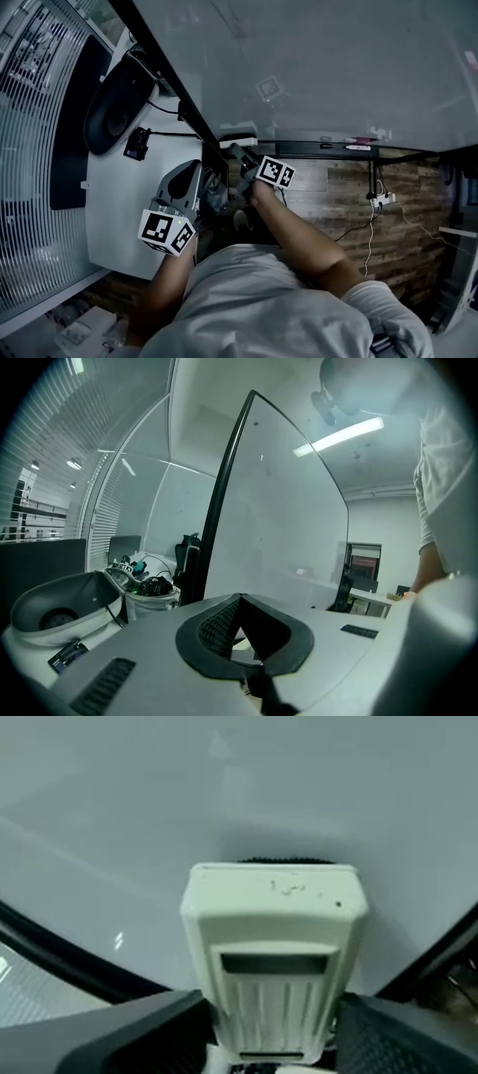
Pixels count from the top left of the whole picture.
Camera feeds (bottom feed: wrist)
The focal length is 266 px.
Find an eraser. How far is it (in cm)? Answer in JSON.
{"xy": [274, 931], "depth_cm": 7.1}
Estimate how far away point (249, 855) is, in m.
0.098
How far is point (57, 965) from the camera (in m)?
0.164
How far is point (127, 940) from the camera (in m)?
0.142
